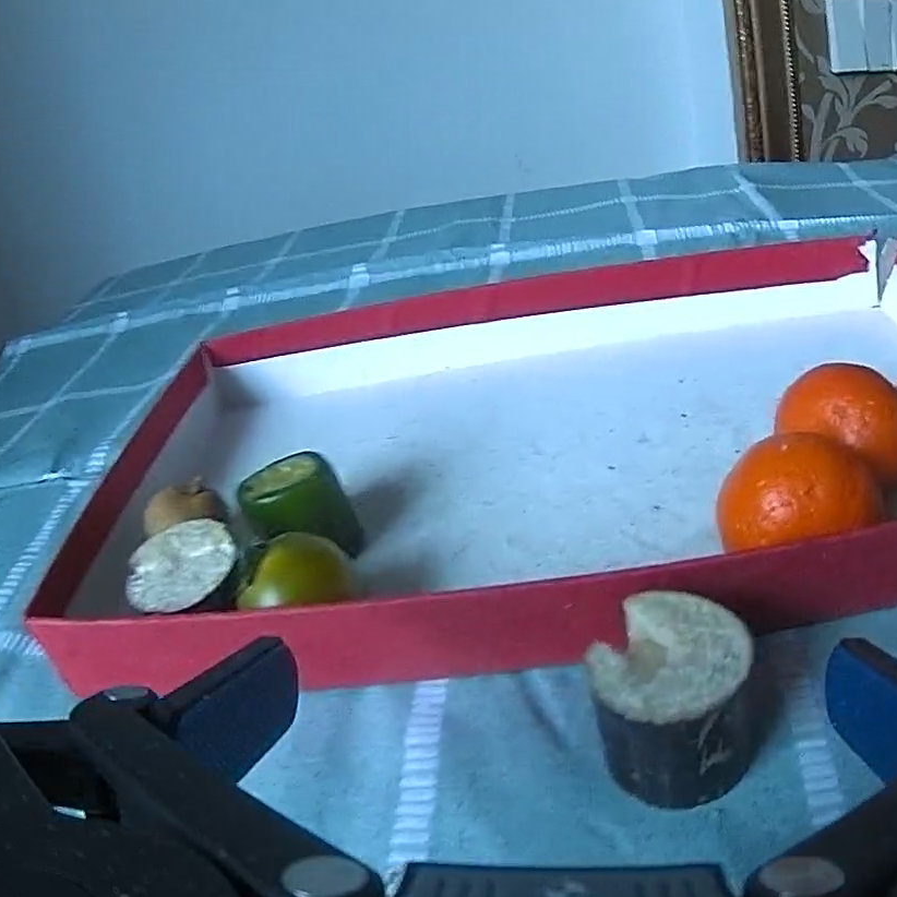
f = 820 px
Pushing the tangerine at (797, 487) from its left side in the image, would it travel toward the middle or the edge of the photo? the edge
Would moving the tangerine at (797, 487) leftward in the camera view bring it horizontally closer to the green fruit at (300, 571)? yes
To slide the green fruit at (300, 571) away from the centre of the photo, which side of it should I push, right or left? right
